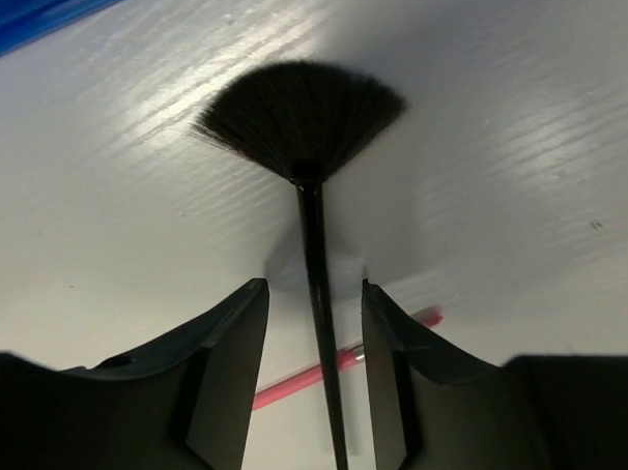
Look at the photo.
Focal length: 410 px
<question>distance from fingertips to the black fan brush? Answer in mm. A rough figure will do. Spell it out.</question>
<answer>Sixty-two millimetres</answer>
